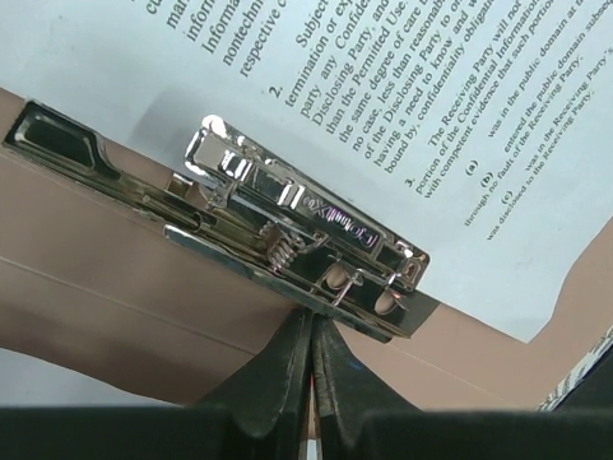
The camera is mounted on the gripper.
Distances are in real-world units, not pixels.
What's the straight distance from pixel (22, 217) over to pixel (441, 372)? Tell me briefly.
Going straight from pixel (22, 217) to pixel (441, 372) covers 15.3 cm.
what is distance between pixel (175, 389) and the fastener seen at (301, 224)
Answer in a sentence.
As the crow flies, pixel (175, 389) to the fastener seen at (301, 224) is 6.4 cm.
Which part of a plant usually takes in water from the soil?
The roots usually take in water from the soil.
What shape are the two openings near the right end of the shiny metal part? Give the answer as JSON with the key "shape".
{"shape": "round"}
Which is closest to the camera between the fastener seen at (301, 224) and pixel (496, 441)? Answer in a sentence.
Measured from the camera, the closer of the fastener seen at (301, 224) and pixel (496, 441) is pixel (496, 441).
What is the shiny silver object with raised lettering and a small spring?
It is a metal clip for holding papers.
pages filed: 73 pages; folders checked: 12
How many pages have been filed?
73 pages have been filed.
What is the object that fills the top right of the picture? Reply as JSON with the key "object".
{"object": "printed sheet of paper"}
